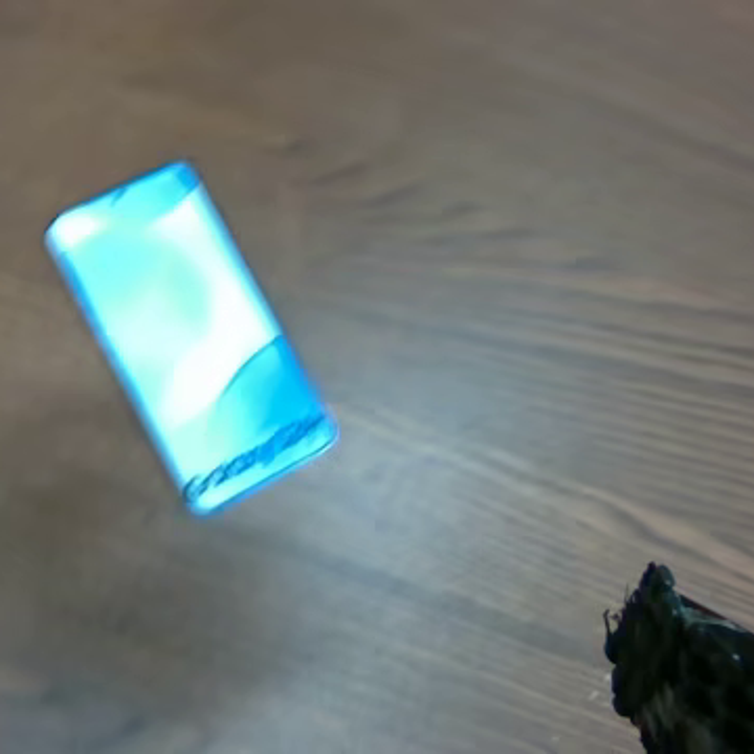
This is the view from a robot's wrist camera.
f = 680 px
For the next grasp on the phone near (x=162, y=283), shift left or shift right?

Left.

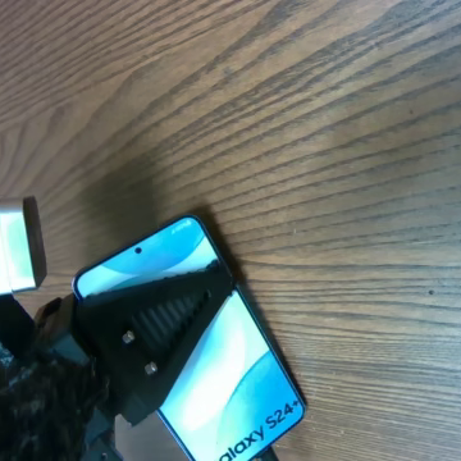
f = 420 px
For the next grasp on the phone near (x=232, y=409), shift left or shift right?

Left.

